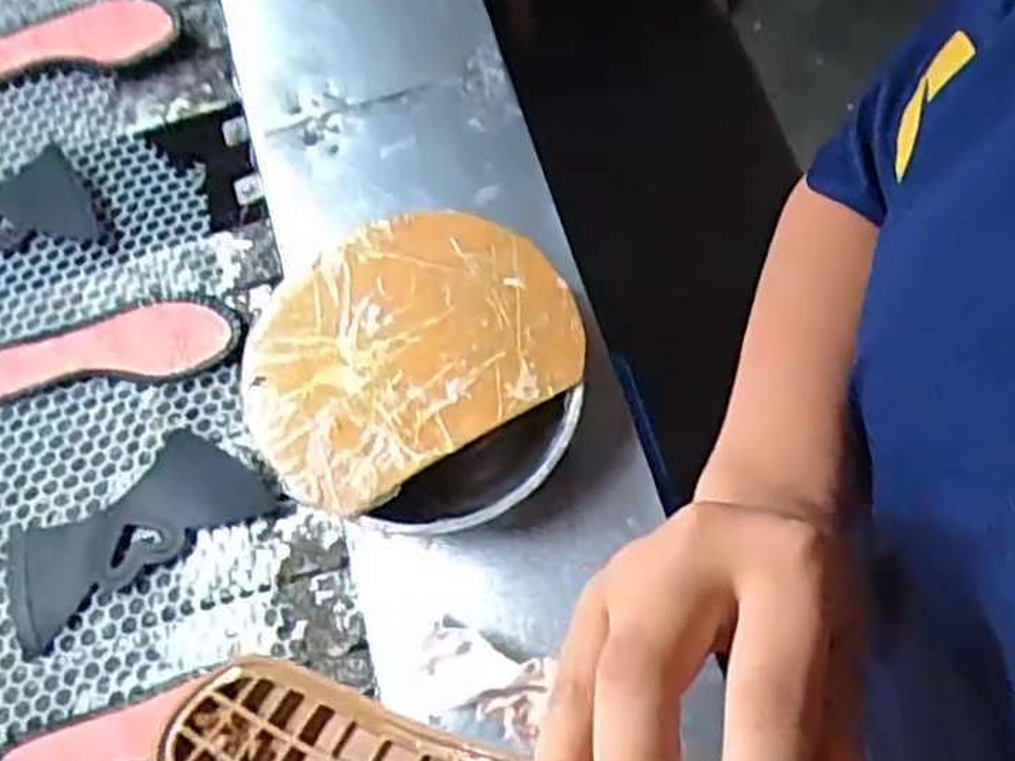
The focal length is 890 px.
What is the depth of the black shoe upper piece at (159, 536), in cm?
71.0
